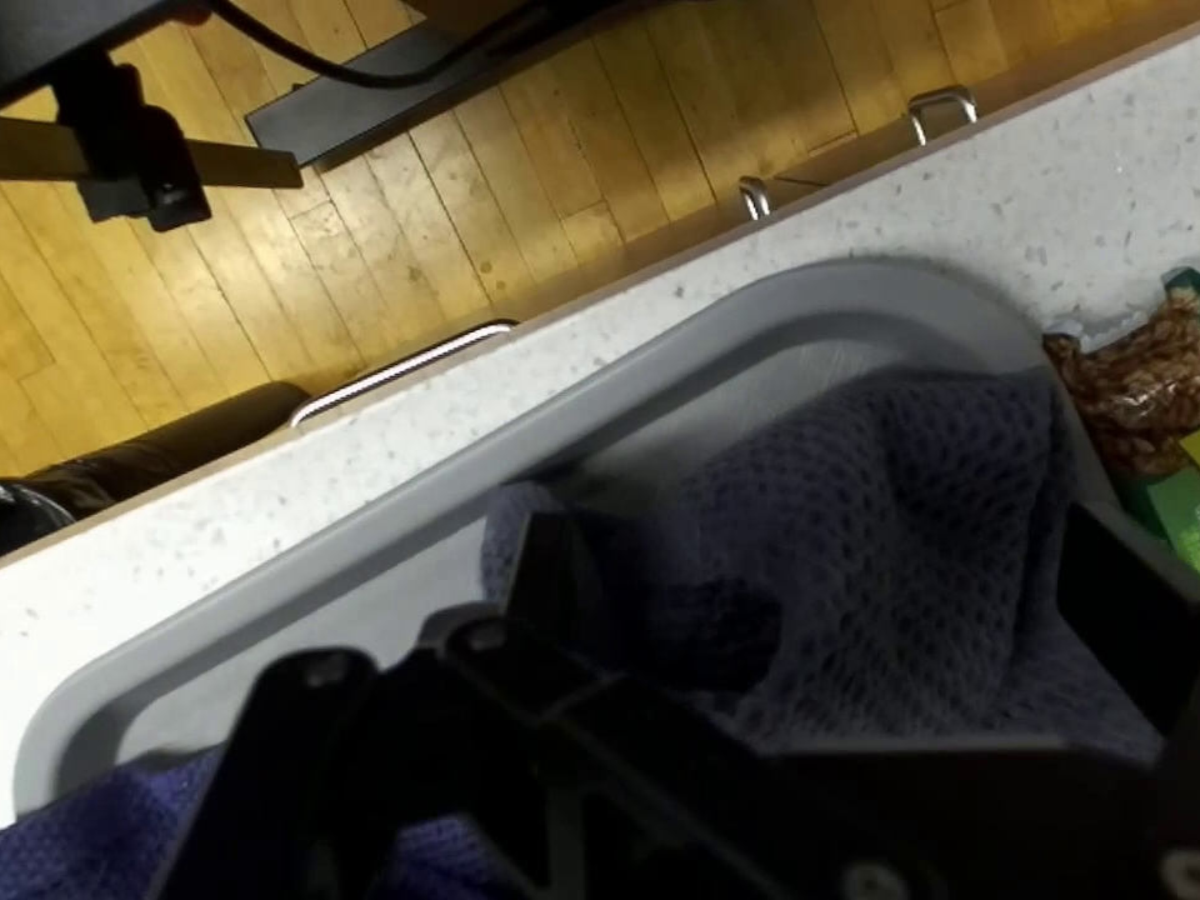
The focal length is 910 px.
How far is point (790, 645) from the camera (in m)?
0.151
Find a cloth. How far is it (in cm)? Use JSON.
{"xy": [823, 591], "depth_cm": 15.6}
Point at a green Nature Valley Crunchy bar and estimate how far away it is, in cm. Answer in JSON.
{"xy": [1173, 389], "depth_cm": 20.7}
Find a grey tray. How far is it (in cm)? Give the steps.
Position in the image: (834, 320)
Opposite edges: (35, 715), (976, 292)
Size in the image = √((976 − 35)² + (715 − 292)²) = 1032 px
Actual size ≈ 26.1 cm
Distance from the camera = focal length × actual size / size in the image = 910 × 26.1 / 1032 = 23.0 cm
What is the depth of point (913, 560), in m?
0.183
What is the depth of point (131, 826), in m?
0.251
